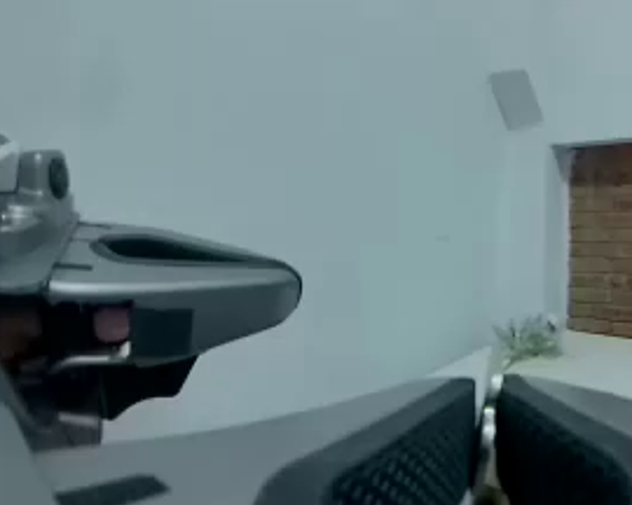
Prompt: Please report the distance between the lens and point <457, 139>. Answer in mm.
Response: In this image, the depth of point <457, 139> is roughly 948 millimetres.

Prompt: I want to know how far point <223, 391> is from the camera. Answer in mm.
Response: Along the camera's viewing axis, point <223, 391> is 636 millimetres out.

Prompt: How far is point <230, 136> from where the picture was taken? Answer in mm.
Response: Point <230, 136> lies at roughly 625 millimetres from the camera.

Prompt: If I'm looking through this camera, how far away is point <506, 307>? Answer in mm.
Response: The range from the camera to point <506, 307> is 1114 millimetres.

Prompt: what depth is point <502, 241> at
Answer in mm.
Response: Point <502, 241> is at a depth of 1101 millimetres.

